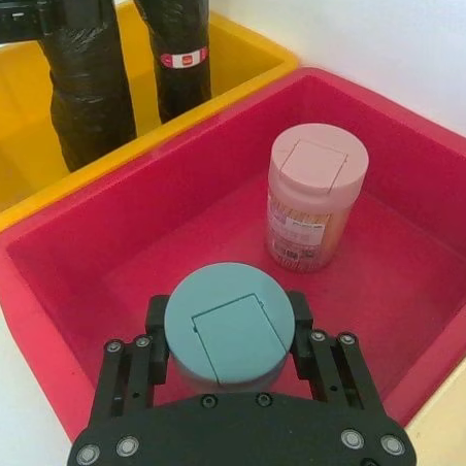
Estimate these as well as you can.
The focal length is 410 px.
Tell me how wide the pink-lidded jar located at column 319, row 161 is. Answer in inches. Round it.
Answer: 2
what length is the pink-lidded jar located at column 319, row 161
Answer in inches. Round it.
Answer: 3
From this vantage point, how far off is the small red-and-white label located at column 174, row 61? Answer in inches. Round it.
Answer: 11
